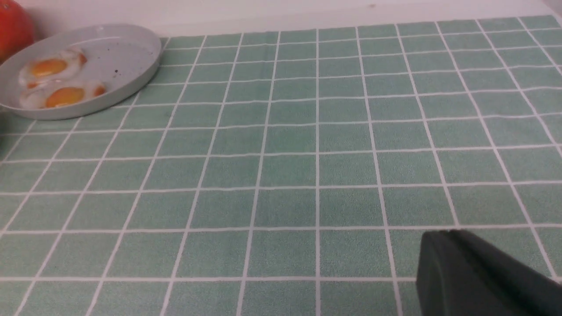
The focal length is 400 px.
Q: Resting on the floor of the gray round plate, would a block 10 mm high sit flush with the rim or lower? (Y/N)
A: Y
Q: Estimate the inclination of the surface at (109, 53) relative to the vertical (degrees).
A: 88 degrees
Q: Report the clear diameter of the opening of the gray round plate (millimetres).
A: 179 mm
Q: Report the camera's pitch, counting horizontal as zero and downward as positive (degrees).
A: 42 degrees
